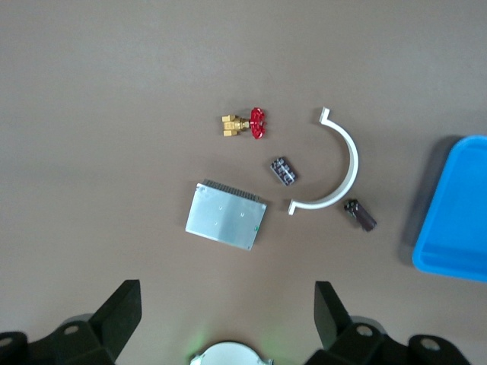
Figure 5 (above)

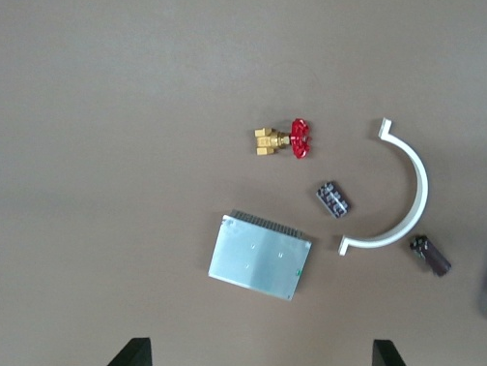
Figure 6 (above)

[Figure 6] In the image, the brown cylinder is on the right.
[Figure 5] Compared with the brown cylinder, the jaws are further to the left in the image.
